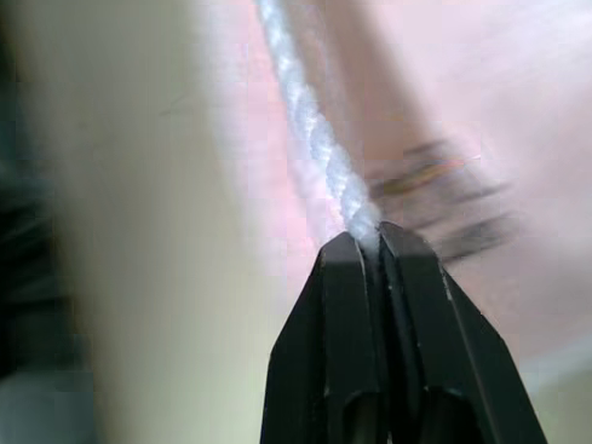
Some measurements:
pixel (480,240) z distance from camera ... 6.3 inches
pixel (429,328) z distance from camera ... 2.5 inches
pixel (478,358) z distance from camera ... 2.4 inches
pixel (512,159) z distance from camera ... 6.6 inches
pixel (302,297) z distance from camera ... 2.9 inches
pixel (519,144) z distance from camera ... 6.6 inches
pixel (305,323) z distance from camera ... 2.7 inches
